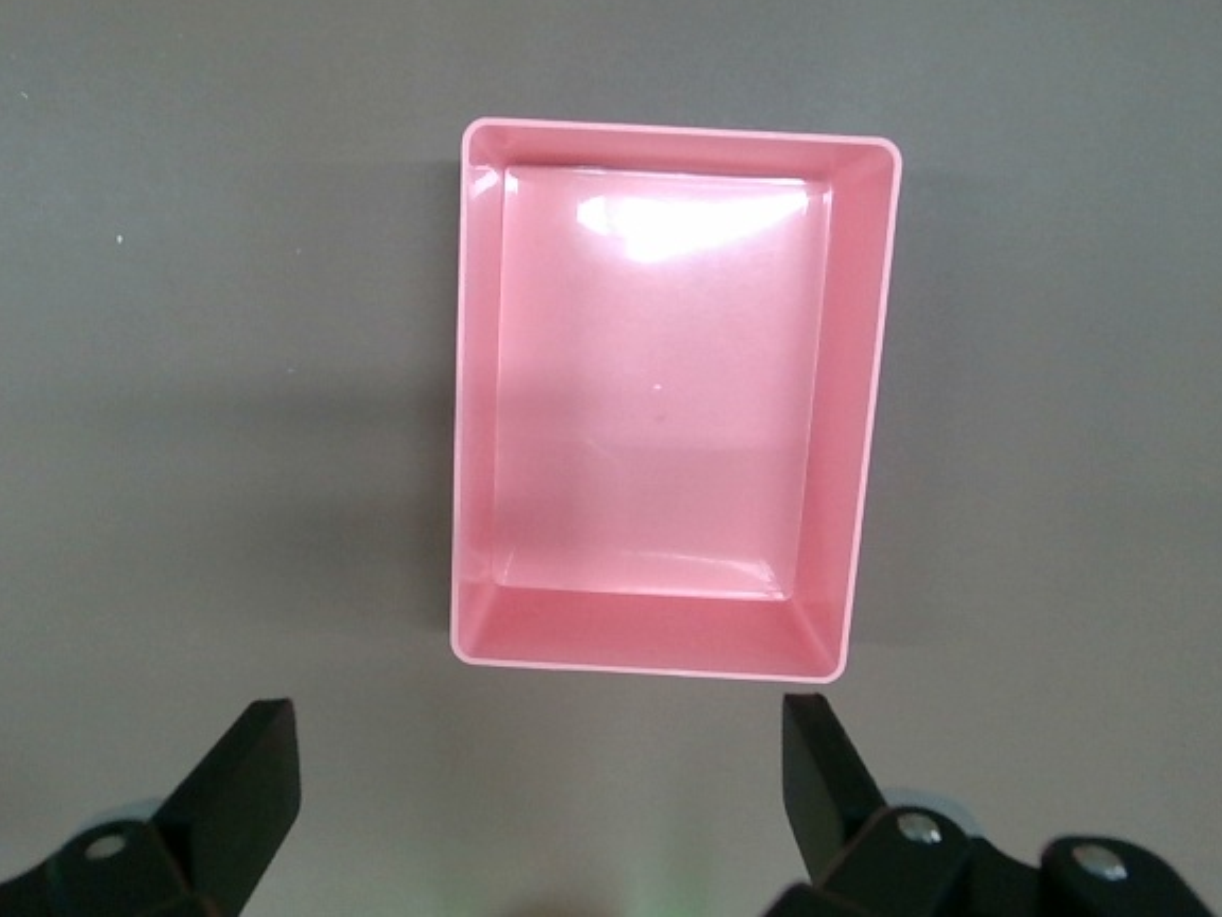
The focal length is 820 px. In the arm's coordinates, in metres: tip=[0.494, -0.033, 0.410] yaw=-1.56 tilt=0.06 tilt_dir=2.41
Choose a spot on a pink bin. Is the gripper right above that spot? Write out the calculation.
Pink bin: at (671, 289)
Going straight down, the gripper lands at: (598, 400)
Offset right in the picture ≈ 0.050 m
Offset up in the picture ≈ 0.076 m
Picture right, in the arm's axes = (cos(yaw), sin(yaw)) = (cos(-1.56), sin(-1.56)) = (0.011, -1.000)
Picture up, in the arm's axes = (-sin(yaw), cos(yaw)) = (1.000, 0.011)
Move = offset right × picture right + offset up × picture up = 0.050 × (0.011, -1.000) + 0.076 × (1.000, 0.011) = (0.077, -0.049) m
New position = tip + move = (0.494, -0.033) + (0.077, -0.049) = (0.571, -0.082) m
Distance to move = √(0.077² + (-0.049)²) = 0.091 m
Lined up (within 0.02 m)? 0.091 ≥ 0.02, so no
